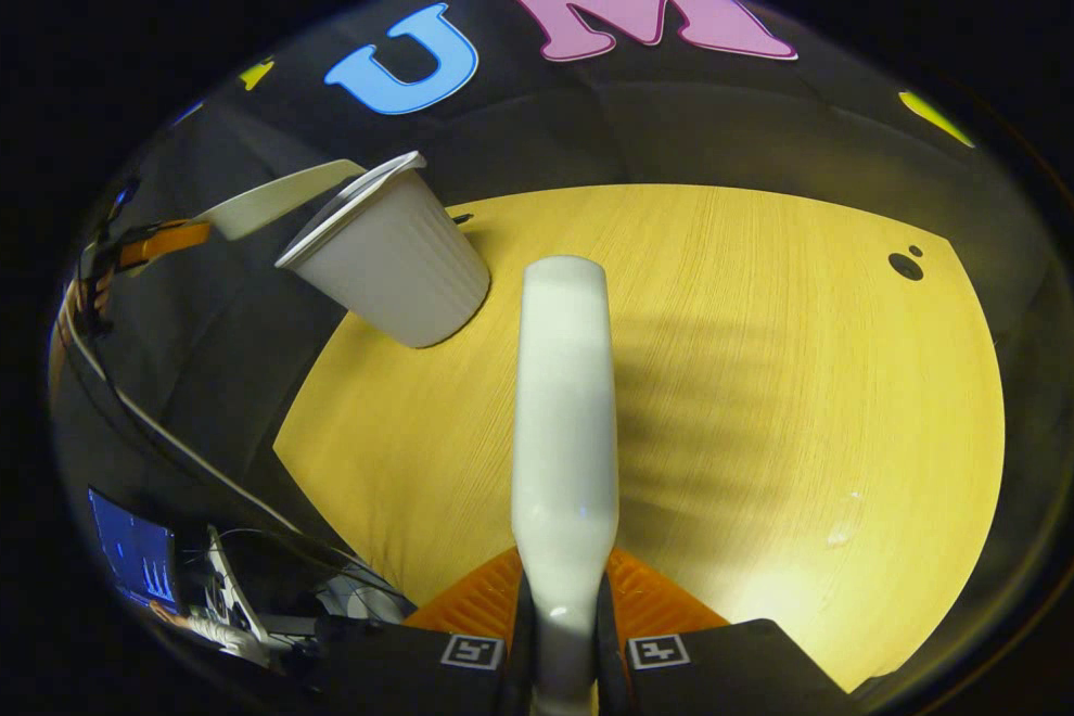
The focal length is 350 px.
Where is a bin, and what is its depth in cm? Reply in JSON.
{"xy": [388, 261], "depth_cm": 31.0}
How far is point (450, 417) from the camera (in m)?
0.380
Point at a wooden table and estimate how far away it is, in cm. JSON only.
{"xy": [783, 379], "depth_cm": 26.0}
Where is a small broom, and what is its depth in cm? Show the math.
Position in the image: (563, 401)
Opposite edges: (511, 519), (618, 516)
Apparent span = sqrt((618 - 511)^2 + (519 - 516)^2) = 107 px
Real span ≈ 3.2 cm
Depth = focal length * real span / apparent span = 350 * 3.2 / 107 = 10.5 cm
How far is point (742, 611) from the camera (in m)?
0.197
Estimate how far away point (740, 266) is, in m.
0.318
